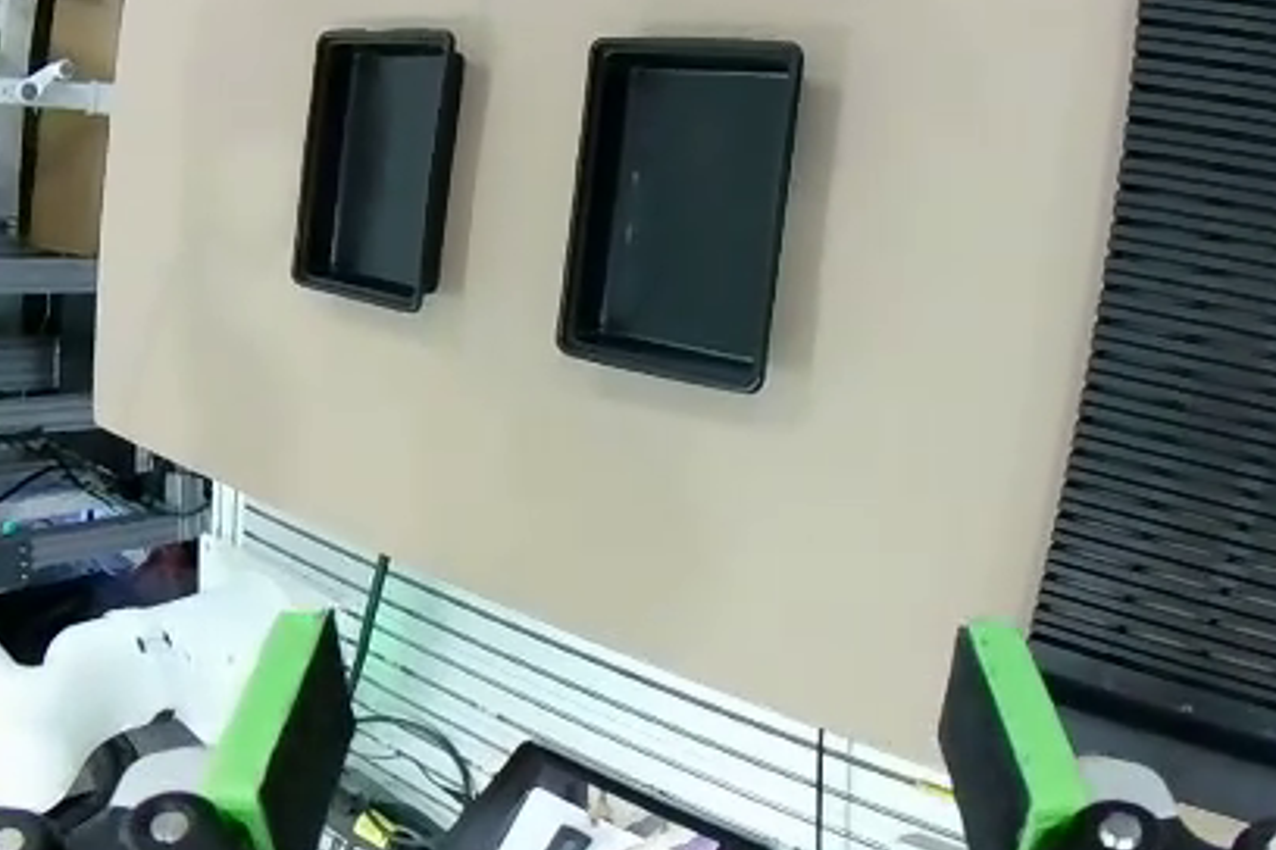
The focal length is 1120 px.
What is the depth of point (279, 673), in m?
0.120
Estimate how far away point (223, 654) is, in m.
1.010
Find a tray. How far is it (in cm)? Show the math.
Pixel: (686, 132)
Edges: (659, 374), (699, 42)
Size in the image = sqrt((699 - 659)^2 + (374 - 42)^2) = 334 px
True size: about 18.8 cm
Depth = focal length * true size / size in the image = 1120 * 18.8 / 334 = 63.0 cm
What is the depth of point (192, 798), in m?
0.094
